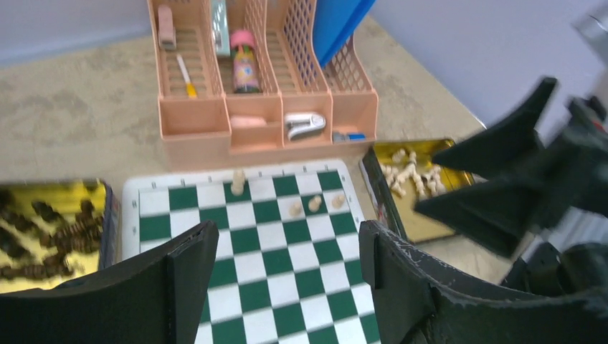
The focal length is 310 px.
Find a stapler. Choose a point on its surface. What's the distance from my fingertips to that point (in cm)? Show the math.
Where the fingertips would meet: at (292, 227), depth ~ 14.8 cm
Stapler: at (305, 123), depth ~ 48.3 cm
Ahead = object depth - fingertip depth = 48.3 - 14.8 = 33.5 cm
Right of the fingertips ~ 0.2 cm
Down from the fingertips ~ -10.5 cm
Total distance = sqrt(ahead**2 + right**2 + down**2) = sqrt(33.5**2 + 0.2**2 + (-10.5)**2) = 35.1 cm
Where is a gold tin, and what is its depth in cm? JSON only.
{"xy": [419, 229], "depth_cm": 49.5}
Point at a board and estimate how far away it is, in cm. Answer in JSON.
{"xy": [290, 293], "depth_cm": 39.8}
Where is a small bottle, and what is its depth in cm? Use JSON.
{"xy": [246, 84], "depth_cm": 49.5}
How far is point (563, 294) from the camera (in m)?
0.42
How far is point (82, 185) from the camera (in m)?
0.36
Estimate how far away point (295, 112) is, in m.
0.49
